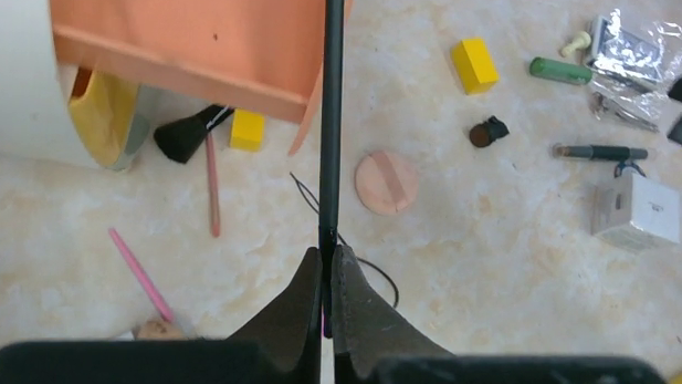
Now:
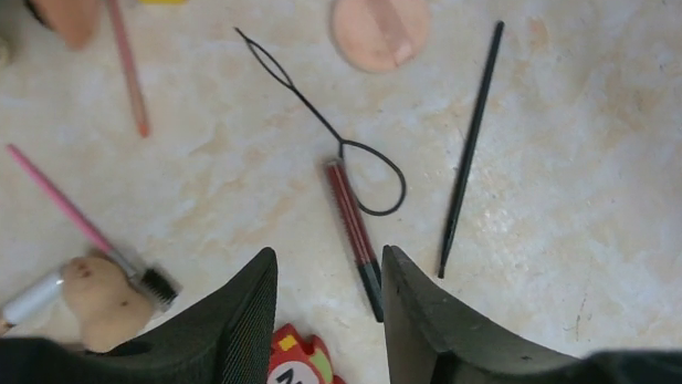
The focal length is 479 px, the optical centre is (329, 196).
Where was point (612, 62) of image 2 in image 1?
[532, 228]
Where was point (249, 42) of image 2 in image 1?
[298, 183]
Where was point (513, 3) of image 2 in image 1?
[469, 183]
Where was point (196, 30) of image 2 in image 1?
[263, 170]
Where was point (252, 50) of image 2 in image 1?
[299, 188]
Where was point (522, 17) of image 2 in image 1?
[474, 192]
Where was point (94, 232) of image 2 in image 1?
[163, 305]
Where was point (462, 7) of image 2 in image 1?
[437, 181]
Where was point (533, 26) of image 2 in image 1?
[481, 199]
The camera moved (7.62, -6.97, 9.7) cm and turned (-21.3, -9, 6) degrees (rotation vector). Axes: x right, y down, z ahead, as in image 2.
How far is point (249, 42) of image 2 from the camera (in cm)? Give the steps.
In image 1: (298, 183)
Lens distortion: small
With the camera's turn undone = (298, 183) rotated by (21.3, 9, -6) degrees = (363, -7)
Parallax in x = 363 - 249 = 114 px
Pixels from centre = 363 - 329 = 34 px
Depth = (focal length × move right - pixels from centre × move ahead) / parallax = (479 × 7.62 - 34 × 9.7) / 114 = (3649.98 - 329.8) / 114 = 3320.18 / 114 = 29.1 cm
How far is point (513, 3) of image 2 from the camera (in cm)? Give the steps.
In image 1: (469, 183)
Lens distortion: small
With the camera's turn undone = (469, 183) rotated by (21.3, 9, -6) degrees = (561, -36)
Parallax in x = 561 - 513 = 48 px
Pixels from centre = 561 - 329 = 232 px
Depth = (focal length × move right - pixels from centre × move ahead) / parallax = (479 × 7.62 - 232 × 9.7) / 48 = (3649.98 - 2250.4) / 48 = 1399.58 / 48 = 29.2 cm
